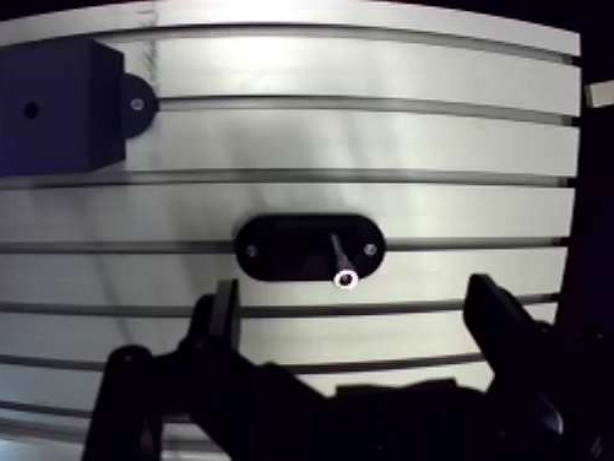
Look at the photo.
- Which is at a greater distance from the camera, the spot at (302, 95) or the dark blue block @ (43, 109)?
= spot at (302, 95)
